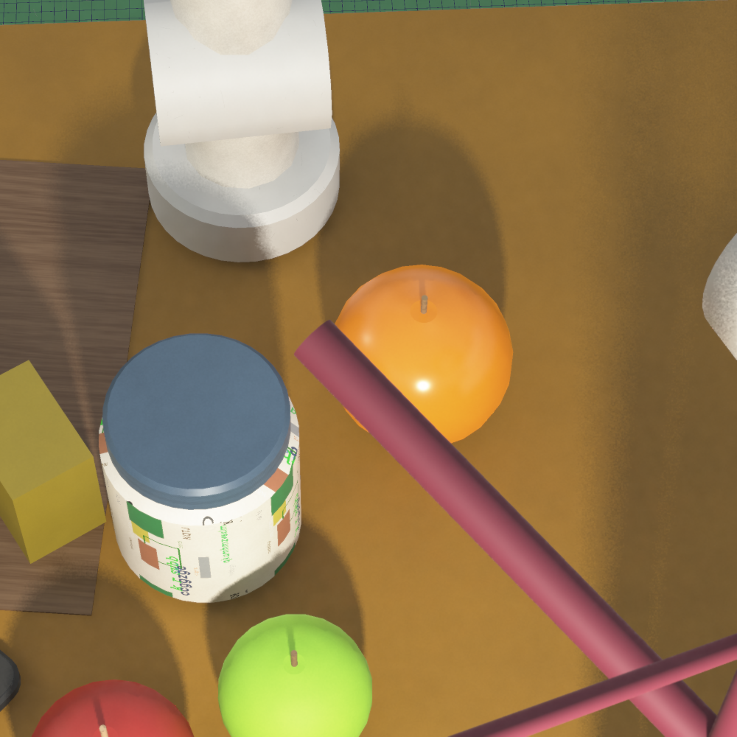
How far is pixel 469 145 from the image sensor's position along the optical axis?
39.03 inches

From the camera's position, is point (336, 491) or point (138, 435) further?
point (336, 491)

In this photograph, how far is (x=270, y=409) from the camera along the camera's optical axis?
2.645 ft

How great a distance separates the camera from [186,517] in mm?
802

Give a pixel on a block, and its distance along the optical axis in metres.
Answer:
(43,468), 0.834 metres

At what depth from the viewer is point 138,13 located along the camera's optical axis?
198.3cm

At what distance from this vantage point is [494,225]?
38.12 inches

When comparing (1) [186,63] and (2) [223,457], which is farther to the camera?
(1) [186,63]

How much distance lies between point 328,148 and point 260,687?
266mm

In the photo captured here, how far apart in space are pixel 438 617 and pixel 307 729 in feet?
0.316

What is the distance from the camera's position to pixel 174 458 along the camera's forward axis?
0.795m

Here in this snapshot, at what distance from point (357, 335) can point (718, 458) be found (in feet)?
0.553

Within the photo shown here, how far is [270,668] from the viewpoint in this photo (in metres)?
0.797

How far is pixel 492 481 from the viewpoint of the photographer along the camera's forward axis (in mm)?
900

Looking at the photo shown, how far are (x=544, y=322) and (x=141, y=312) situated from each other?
17.9 centimetres

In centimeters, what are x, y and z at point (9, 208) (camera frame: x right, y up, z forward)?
(-16.4, 7.3, 96.8)

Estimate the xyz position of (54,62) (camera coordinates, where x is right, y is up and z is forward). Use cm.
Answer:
(-15.0, 14.7, 101.3)
